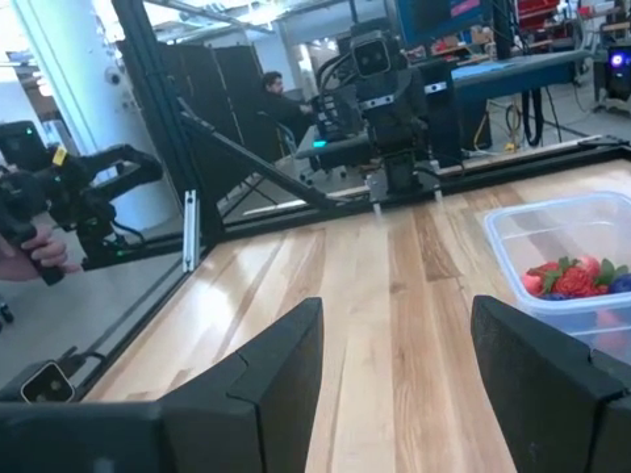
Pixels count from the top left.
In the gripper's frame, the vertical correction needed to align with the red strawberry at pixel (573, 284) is 9 cm down.
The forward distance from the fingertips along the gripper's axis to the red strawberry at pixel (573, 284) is 21 cm.
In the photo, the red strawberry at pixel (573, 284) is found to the right of the gripper.
